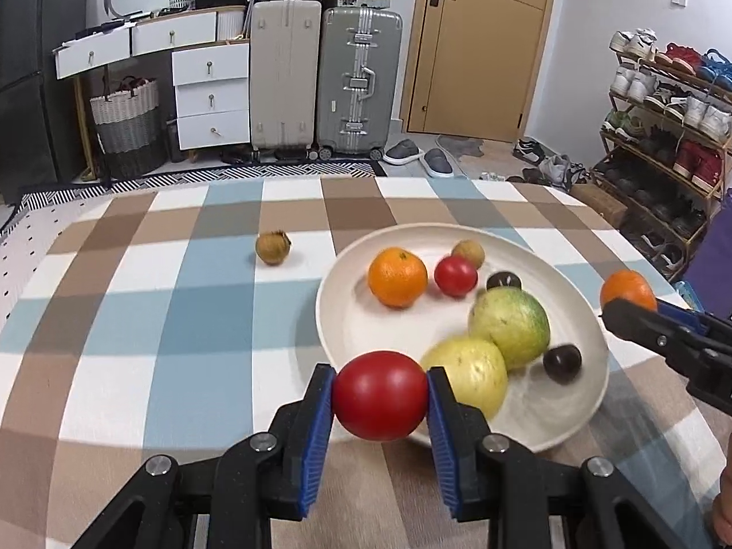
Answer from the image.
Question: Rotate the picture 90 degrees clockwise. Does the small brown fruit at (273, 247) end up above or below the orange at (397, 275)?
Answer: above

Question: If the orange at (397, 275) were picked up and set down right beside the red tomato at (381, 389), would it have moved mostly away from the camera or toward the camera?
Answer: toward the camera

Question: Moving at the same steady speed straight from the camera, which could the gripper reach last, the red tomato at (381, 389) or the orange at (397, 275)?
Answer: the orange

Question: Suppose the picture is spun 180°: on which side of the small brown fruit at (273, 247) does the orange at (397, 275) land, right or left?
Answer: left

